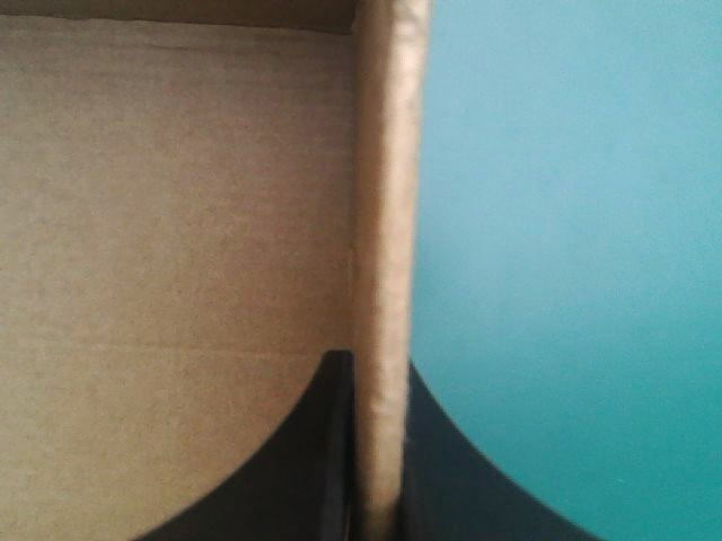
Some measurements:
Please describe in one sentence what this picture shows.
The picture is a close-up view of the edge of a brown cardboard box, with its interior on the left, a smooth teal surface on the right, and a dark pointed shape at the bottom.
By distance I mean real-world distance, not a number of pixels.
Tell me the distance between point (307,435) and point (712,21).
21.4 cm
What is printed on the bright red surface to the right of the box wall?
The surface to the right of the box wall is teal rather than red, and no printing is visible on it.
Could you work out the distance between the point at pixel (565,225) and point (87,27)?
16.9 cm
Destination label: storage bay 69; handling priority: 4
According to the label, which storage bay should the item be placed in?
The item should be placed in storage bay 69.
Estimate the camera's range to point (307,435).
8.4 cm
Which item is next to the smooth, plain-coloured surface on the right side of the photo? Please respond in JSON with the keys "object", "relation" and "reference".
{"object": "cardboard box", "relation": "next to", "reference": "teal surface"}
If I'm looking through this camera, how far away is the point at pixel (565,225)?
20.9 cm
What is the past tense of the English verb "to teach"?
The past tense of "to teach" is "taught".
